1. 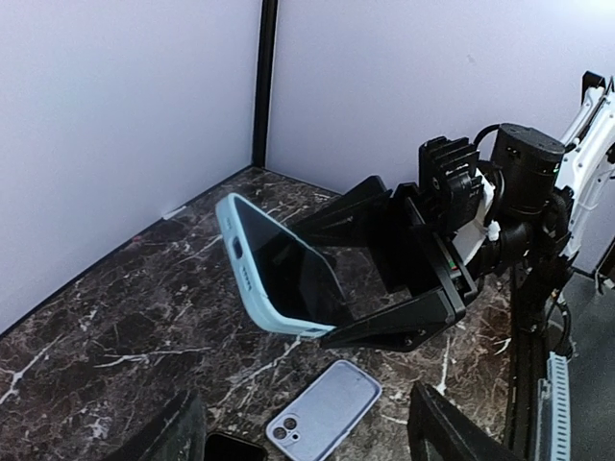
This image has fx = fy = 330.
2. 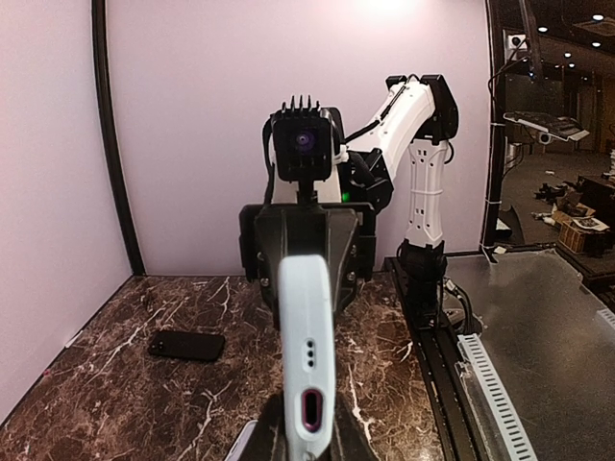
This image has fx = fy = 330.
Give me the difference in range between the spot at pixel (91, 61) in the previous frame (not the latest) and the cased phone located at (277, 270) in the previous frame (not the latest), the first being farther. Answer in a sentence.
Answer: That's about 242 mm.
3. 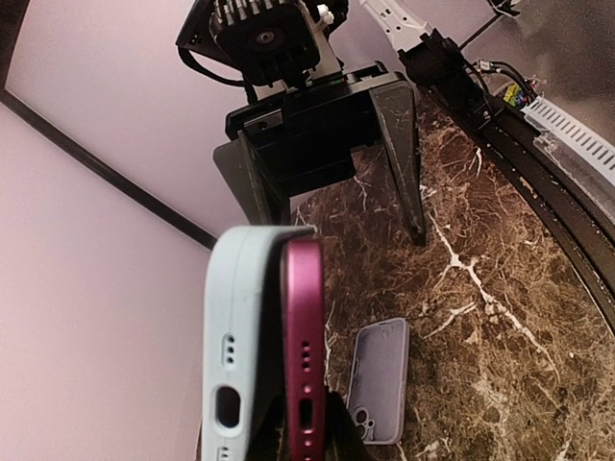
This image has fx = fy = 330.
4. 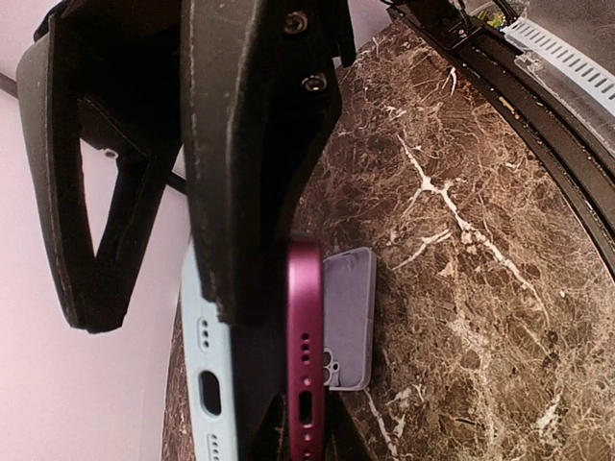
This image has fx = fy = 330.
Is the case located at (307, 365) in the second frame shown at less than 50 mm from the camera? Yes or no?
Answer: No
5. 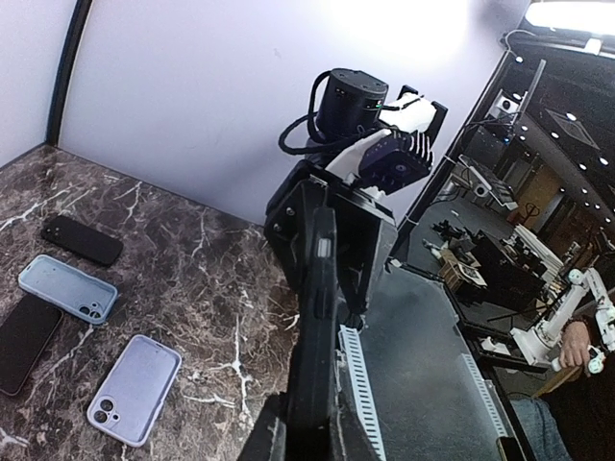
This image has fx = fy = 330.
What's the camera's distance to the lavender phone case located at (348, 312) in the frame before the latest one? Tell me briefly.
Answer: 334 mm, roughly.
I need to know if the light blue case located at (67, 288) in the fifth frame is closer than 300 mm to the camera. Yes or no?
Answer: No
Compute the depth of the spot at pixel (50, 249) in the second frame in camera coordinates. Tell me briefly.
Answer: Approximately 578 mm.
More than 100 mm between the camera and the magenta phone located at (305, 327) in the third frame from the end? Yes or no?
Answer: No
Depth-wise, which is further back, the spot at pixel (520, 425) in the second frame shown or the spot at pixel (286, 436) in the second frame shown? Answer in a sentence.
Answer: The farther one is the spot at pixel (520, 425) in the second frame shown.
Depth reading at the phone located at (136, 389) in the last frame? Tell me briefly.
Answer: 341 mm, roughly.
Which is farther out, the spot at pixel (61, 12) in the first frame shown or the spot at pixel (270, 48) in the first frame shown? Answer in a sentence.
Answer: The spot at pixel (270, 48) in the first frame shown, it's more distant.
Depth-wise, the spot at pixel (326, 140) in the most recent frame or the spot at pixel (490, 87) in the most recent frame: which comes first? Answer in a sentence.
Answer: I'd say the spot at pixel (326, 140) in the most recent frame.
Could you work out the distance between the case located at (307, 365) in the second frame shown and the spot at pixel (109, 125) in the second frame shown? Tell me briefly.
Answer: Close to 918 mm.
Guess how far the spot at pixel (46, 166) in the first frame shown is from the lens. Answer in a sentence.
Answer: It's about 400 mm away.
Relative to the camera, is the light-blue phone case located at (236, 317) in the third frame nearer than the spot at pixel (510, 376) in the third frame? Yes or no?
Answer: Yes
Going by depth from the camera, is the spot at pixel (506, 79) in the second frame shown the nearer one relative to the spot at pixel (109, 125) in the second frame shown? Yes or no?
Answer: Yes
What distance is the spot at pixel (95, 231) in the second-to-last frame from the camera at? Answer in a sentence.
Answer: The spot at pixel (95, 231) in the second-to-last frame sits about 673 mm away.
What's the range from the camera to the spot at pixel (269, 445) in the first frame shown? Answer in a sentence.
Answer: I'd estimate 322 mm.
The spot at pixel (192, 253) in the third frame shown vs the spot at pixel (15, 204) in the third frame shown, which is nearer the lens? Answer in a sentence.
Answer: The spot at pixel (15, 204) in the third frame shown is the nearer one.
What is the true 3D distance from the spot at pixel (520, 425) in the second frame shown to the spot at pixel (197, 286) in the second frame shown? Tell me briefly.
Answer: 741 mm or so.
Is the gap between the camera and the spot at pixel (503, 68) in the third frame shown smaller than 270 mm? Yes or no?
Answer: No
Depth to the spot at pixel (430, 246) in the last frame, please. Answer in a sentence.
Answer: It's 3783 mm away.
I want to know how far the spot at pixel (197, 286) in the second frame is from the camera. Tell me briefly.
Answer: Looks like 794 mm.
